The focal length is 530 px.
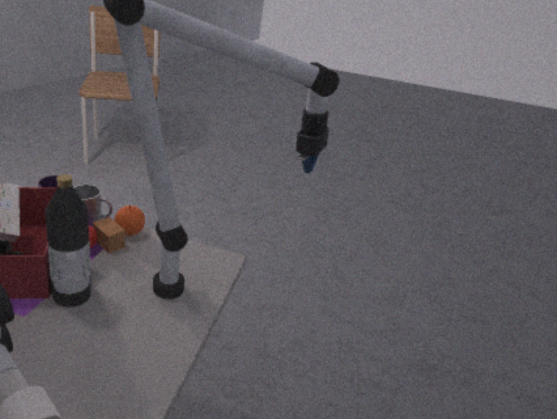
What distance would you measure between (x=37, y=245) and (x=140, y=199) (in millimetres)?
1519

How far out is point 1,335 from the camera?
756 millimetres

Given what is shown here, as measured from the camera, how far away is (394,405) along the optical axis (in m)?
1.936

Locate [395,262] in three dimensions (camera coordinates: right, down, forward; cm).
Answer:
(56.3, 25.5, 268.5)

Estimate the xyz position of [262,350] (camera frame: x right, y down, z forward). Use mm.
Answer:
(-66, 535, 2042)

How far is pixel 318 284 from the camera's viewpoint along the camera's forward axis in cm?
243.8

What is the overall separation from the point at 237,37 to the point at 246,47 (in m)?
0.026

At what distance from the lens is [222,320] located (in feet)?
7.025

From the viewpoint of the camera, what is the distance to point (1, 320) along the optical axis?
2.268ft

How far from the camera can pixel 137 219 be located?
4.530 ft

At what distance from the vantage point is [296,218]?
9.508 feet

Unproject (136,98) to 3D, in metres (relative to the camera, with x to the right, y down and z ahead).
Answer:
(-0.263, -0.206, 0.950)

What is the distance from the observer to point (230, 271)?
4.446 ft

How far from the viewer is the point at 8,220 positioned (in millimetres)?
1186
